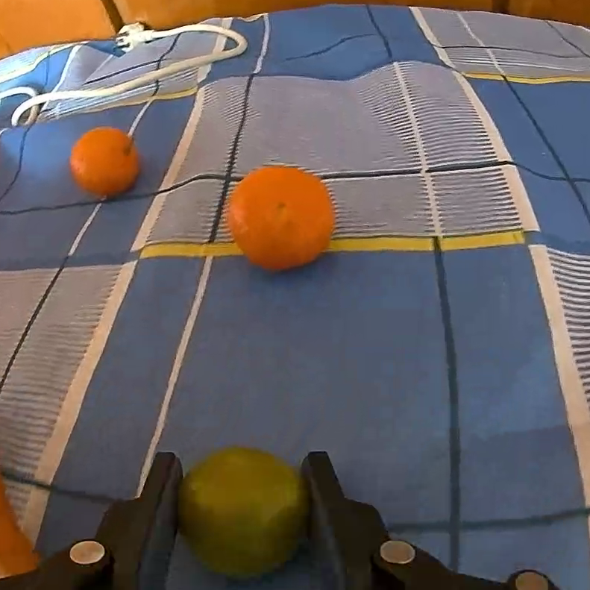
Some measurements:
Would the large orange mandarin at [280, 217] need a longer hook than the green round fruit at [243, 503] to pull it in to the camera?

yes

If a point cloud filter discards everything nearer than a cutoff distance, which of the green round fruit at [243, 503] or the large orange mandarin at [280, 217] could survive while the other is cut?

the large orange mandarin

